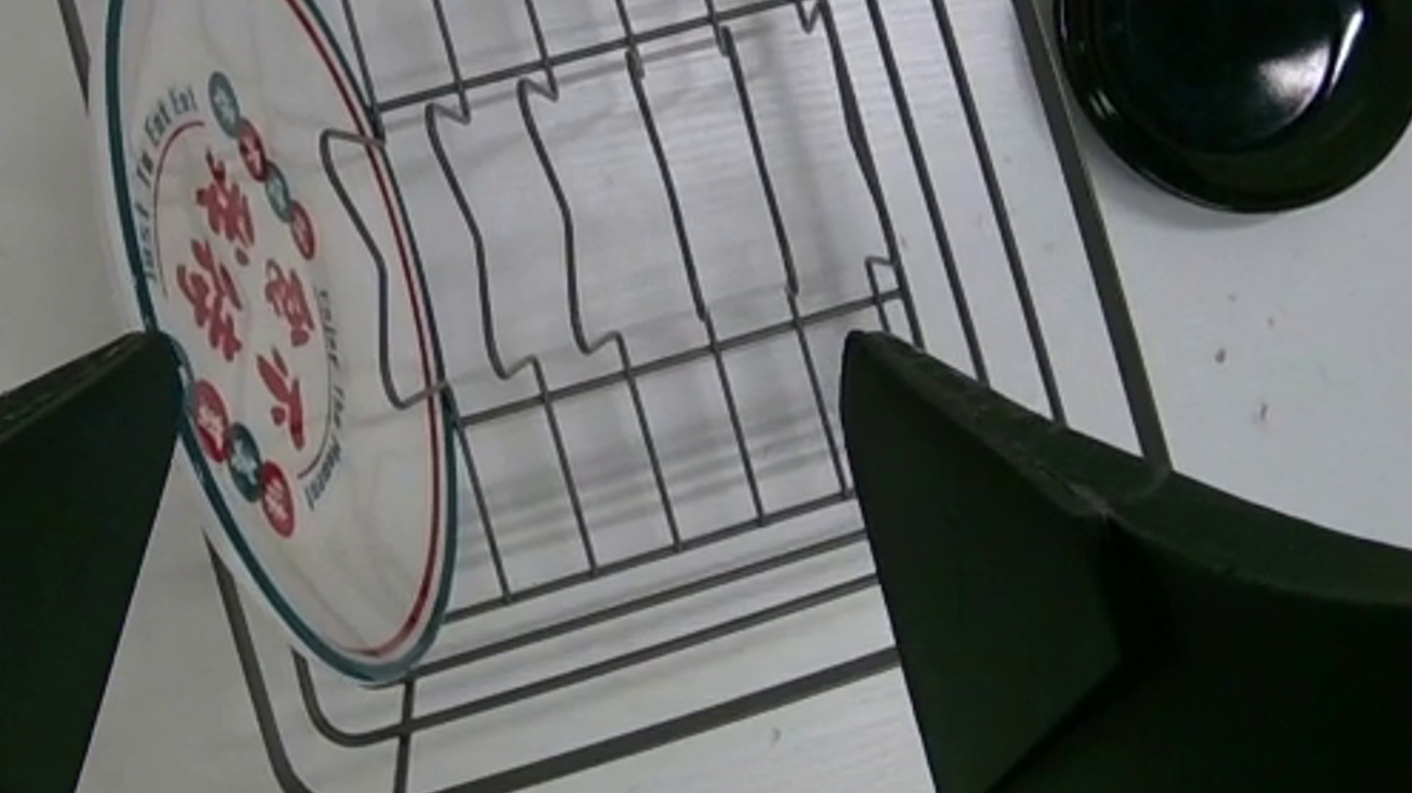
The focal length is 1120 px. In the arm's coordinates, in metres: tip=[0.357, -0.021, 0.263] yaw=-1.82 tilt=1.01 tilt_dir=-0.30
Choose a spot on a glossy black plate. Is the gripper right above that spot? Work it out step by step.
Glossy black plate: pixel (1242, 9)
Spot straight below the gripper: (474, 364)
Offset right in the image ≈ 0.291 m
Offset up in the image ≈ 0.132 m
Image right, in the arm's axes = (cos(yaw), sin(yaw)) = (cos(-1.82), sin(-1.82)) = (-0.247, -0.969)
Image up, in the arm's axes = (-sin(yaw), cos(yaw)) = (0.969, -0.247)
Move = offset right × image right + offset up × image up = 0.291 × (-0.247, -0.969) + 0.132 × (0.969, -0.247) = (0.056, -0.315) m
New position = tip + move = (0.357, -0.021) + (0.056, -0.315) = (0.413, -0.336) m
Distance to move = √(0.056² + (-0.315)²) = 0.320 m
Lined up (within 0.02 m)? 0.320 ≥ 0.02, so no
